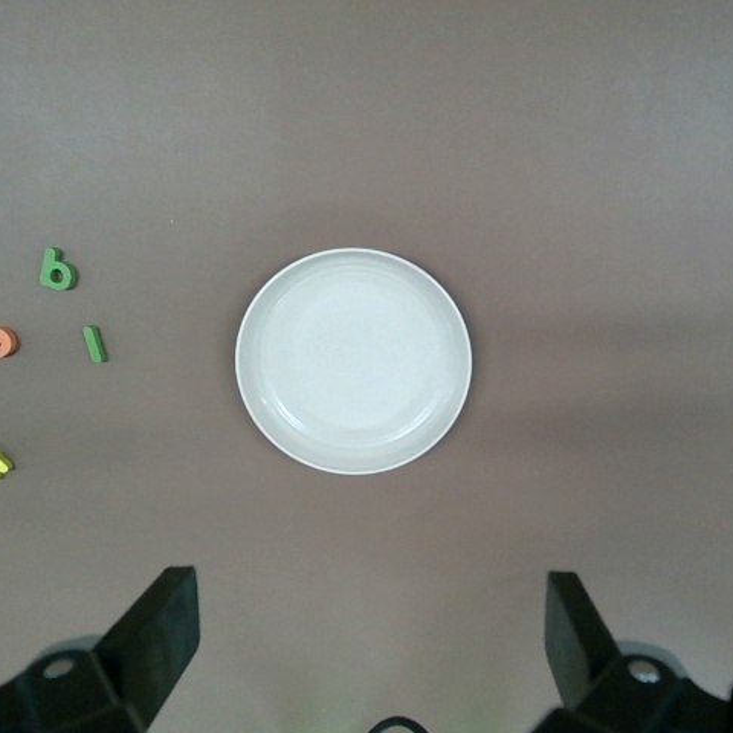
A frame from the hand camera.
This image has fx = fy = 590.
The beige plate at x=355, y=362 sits 364 mm from the gripper's fingertips.
